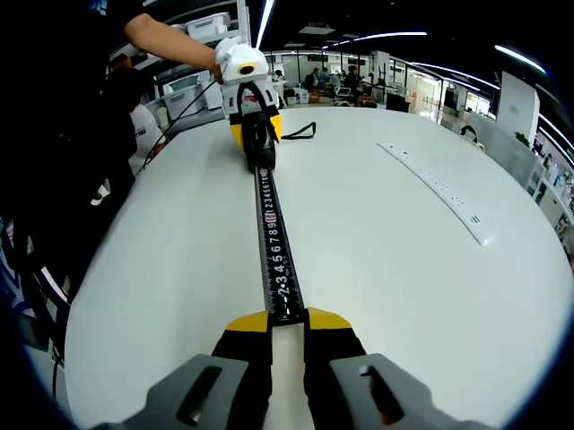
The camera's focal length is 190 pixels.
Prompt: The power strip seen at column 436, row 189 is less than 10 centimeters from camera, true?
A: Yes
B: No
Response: B: No

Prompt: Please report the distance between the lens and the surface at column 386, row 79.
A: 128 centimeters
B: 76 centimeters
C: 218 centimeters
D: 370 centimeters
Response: D: 370 centimeters

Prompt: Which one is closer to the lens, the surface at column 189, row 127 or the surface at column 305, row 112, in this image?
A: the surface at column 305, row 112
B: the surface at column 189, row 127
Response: A: the surface at column 305, row 112

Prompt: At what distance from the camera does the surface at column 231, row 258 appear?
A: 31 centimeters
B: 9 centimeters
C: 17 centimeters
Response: C: 17 centimeters

